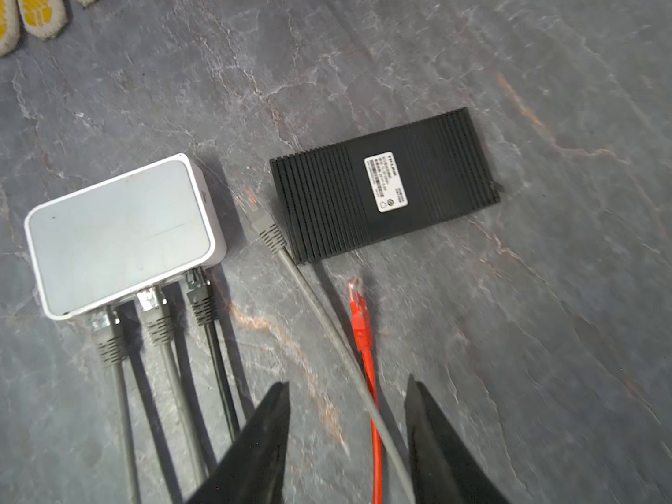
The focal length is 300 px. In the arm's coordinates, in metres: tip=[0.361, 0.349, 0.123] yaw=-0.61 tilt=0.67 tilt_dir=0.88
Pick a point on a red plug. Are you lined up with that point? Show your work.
Red plug: pixel (361, 321)
Where the gripper would land if it went straight down: (333, 344)
Error right in the image ≈ 0.018 m
Error up in the image ≈ 0.014 m
Image right, in the arm's axes = (cos(yaw), sin(yaw)) = (cos(-0.61), sin(-0.61)) = (0.820, -0.573)
Image up, in the arm's axes = (-sin(yaw), cos(yaw)) = (0.573, 0.820)
Move = error right * image right + error up * image up = 0.018 * (0.820, -0.573) + 0.014 * (0.573, 0.820) = (0.023, 0.001) m
Target = tip + move = (0.361, 0.349) + (0.023, 0.001) = (0.384, 0.350) m
Distance to move = sqrt(0.023^2 + 0.001^2) = 0.023 m
Lined up (within 0.02 m)? 0.023 >= 0.02, so no
